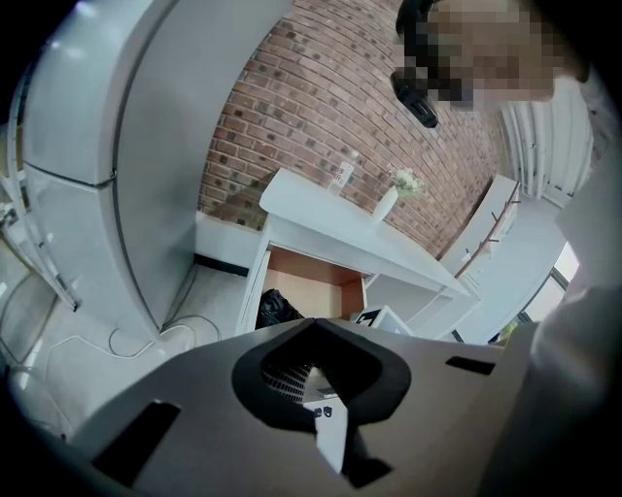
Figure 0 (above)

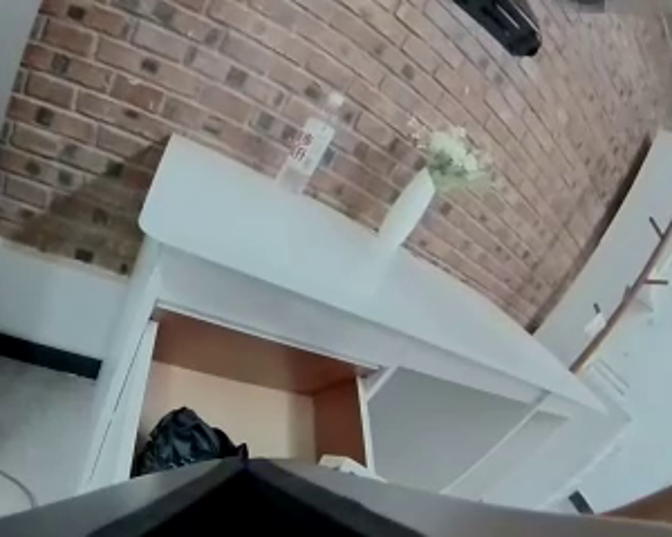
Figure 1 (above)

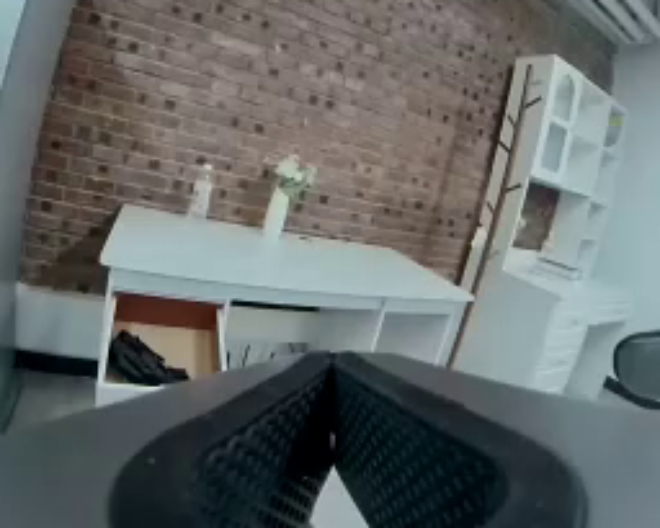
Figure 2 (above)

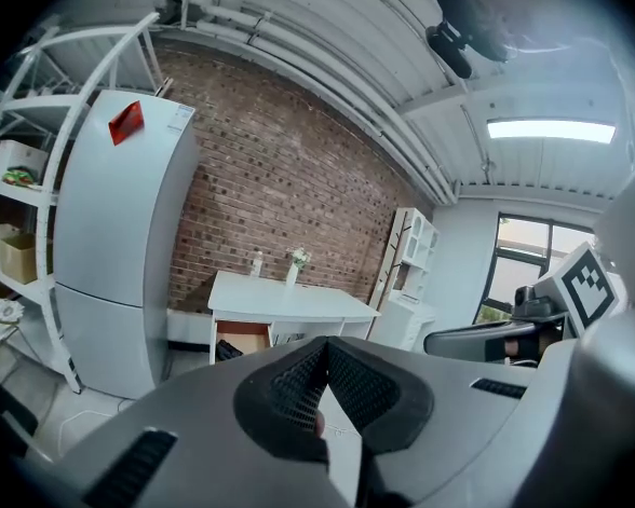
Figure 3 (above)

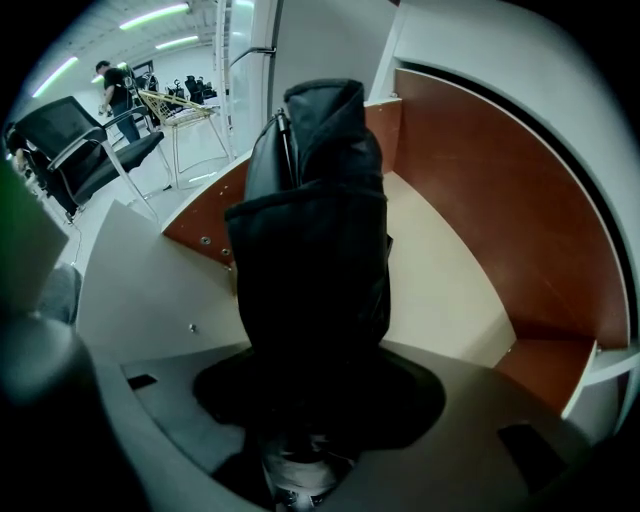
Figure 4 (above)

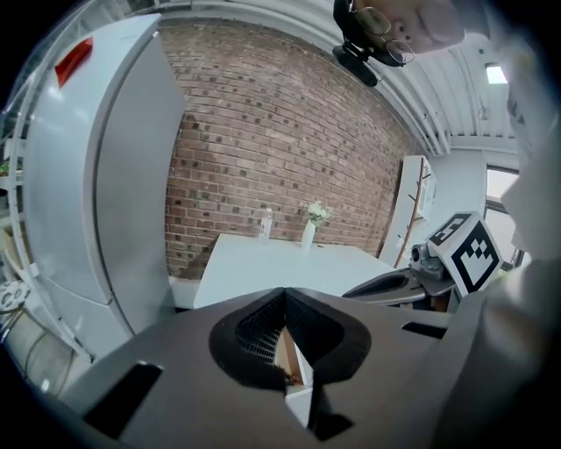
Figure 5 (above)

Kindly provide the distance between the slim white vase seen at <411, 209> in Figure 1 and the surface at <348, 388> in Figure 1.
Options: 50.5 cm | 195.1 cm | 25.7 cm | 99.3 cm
50.5 cm
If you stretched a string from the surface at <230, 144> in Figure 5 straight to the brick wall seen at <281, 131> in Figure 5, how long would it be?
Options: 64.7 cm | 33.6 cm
33.6 cm
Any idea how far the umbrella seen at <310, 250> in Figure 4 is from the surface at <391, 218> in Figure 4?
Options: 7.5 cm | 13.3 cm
13.3 cm
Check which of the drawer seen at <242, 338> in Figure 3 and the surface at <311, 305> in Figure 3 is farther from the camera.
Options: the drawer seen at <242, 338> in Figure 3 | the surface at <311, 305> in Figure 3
the surface at <311, 305> in Figure 3
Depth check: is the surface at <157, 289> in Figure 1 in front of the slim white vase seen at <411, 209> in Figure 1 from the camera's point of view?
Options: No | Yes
Yes
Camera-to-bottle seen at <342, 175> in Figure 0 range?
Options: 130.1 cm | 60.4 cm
60.4 cm
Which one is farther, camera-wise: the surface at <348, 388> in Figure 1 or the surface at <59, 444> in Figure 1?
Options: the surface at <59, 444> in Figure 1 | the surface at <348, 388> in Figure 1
the surface at <59, 444> in Figure 1
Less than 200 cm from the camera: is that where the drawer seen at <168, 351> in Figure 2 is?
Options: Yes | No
Yes
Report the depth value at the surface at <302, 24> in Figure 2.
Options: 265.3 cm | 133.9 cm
133.9 cm
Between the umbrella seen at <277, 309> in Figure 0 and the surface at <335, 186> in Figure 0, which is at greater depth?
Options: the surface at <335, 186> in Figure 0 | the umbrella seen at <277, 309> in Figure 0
the surface at <335, 186> in Figure 0
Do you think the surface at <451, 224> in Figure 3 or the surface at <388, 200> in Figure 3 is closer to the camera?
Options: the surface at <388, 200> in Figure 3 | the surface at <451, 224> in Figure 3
the surface at <388, 200> in Figure 3
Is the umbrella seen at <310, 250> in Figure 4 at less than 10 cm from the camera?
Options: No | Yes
Yes
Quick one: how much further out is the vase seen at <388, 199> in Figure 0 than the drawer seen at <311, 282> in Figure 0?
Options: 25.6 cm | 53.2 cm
25.6 cm
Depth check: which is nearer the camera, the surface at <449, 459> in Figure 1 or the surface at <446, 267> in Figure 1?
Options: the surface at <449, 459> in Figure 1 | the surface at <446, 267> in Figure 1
the surface at <449, 459> in Figure 1
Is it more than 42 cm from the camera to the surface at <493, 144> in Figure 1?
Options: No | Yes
Yes
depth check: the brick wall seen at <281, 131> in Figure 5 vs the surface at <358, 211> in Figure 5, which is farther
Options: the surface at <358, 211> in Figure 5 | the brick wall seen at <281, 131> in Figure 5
the surface at <358, 211> in Figure 5
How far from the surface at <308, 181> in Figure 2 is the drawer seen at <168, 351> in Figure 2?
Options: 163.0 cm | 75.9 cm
75.9 cm
